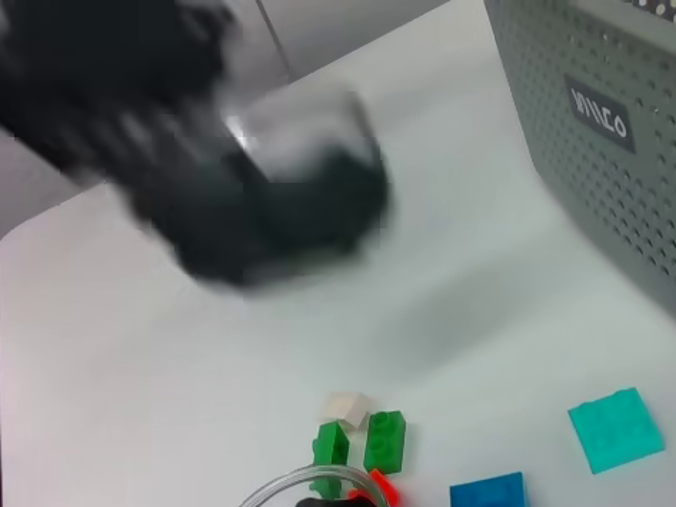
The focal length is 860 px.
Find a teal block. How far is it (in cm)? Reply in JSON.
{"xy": [618, 432], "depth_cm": 36.8}
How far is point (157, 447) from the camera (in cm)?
47.6
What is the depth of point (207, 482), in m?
0.443
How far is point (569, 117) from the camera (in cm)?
41.5
